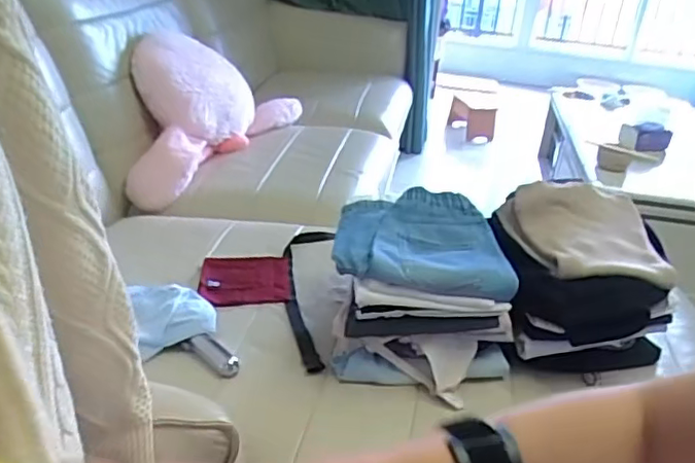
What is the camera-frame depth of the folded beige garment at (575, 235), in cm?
105.0
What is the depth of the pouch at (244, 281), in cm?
123.2
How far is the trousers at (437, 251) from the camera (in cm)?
99.8
